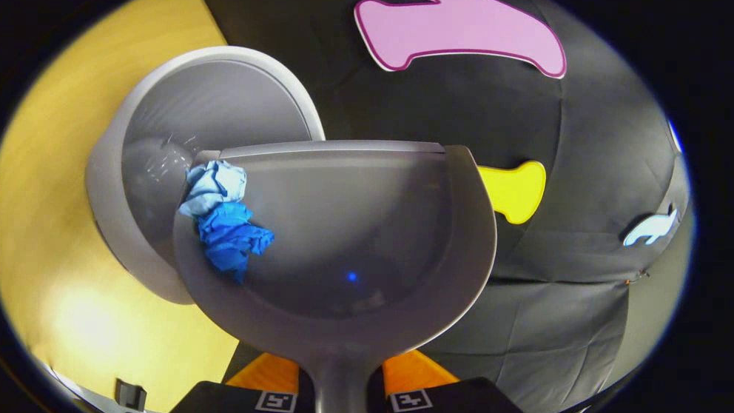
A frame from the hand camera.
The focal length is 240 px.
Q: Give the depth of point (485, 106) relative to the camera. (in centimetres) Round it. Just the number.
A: 33
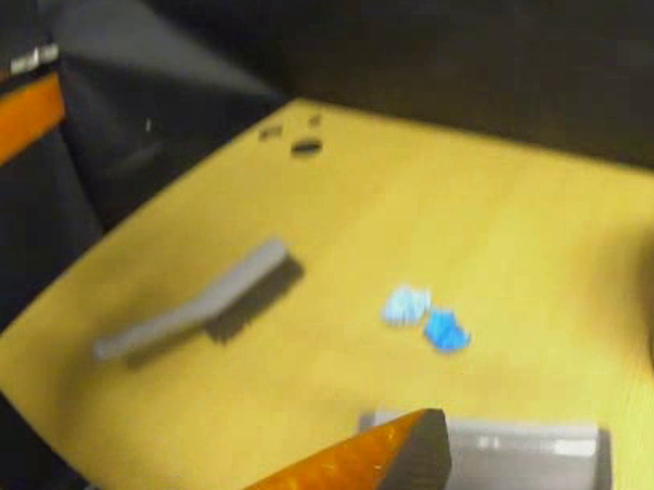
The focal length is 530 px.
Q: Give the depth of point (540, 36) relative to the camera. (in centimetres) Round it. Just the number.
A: 59
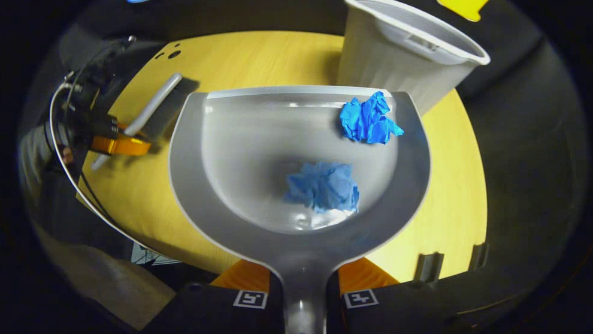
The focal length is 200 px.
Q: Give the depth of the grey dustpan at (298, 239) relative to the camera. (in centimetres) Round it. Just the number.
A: 14
